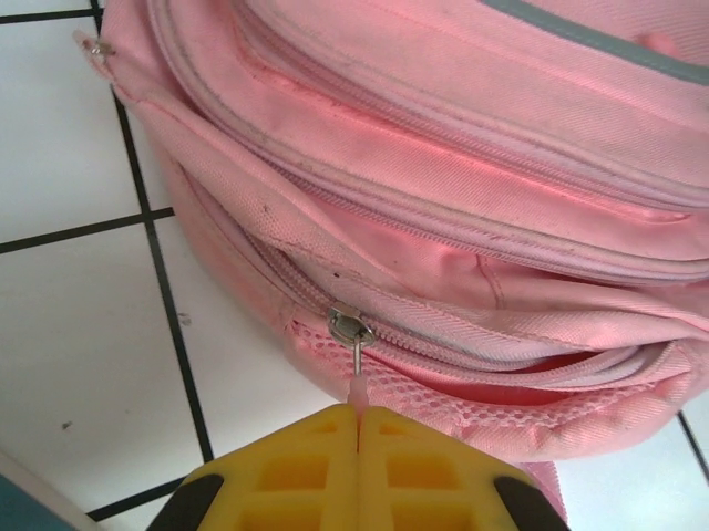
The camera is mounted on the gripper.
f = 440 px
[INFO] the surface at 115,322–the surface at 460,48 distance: 15 centimeters.
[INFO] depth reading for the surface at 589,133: 14 centimeters.
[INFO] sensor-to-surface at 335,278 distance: 13 centimeters.
